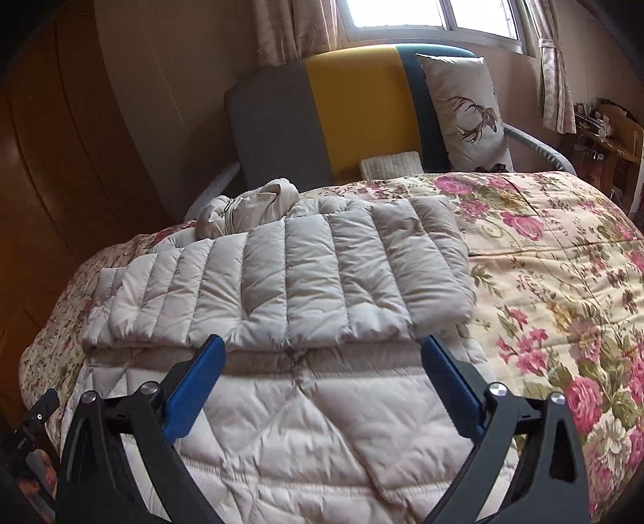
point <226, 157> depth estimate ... 46.1 inches
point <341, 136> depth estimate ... 32.7 inches
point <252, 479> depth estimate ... 3.9 inches
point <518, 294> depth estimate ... 7.4 inches
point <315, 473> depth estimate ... 3.9 inches
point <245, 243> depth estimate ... 9.9 inches
